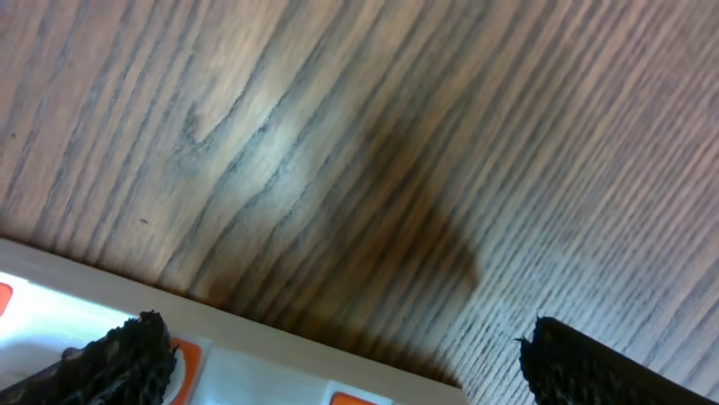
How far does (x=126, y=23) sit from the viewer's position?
0.354 feet

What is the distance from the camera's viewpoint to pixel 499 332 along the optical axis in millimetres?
120

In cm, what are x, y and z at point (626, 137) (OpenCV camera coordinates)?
(8.2, -1.9, 11.0)

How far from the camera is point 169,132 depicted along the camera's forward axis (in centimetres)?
11.2

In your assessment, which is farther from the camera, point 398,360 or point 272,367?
point 398,360

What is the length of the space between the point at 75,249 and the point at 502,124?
0.142 meters

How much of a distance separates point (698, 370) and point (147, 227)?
0.188 meters

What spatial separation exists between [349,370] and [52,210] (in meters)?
0.108

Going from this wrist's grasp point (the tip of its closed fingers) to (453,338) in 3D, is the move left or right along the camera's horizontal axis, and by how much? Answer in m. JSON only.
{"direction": "right", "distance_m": 0.032}

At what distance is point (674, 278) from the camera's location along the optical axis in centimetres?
11.7

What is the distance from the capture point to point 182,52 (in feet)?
0.357

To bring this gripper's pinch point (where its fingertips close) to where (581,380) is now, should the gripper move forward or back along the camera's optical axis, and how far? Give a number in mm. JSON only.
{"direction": "back", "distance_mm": 19}

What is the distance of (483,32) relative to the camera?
106 millimetres

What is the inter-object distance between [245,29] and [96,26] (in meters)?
0.045

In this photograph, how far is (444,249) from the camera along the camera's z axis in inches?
4.58

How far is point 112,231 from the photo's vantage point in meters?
0.117

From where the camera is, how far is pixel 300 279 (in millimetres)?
119

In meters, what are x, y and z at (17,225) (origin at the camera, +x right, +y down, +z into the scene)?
(-0.111, 0.008, 0.118)

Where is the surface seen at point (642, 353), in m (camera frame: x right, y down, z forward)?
(0.096, 0.051, 0.121)

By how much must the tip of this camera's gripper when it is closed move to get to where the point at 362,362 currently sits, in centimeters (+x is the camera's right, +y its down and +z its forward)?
(0.2, 1.7, 2.2)

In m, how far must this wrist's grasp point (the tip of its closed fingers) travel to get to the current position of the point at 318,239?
0.034

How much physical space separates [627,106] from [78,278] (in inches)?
6.88

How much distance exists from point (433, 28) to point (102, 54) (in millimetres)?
100
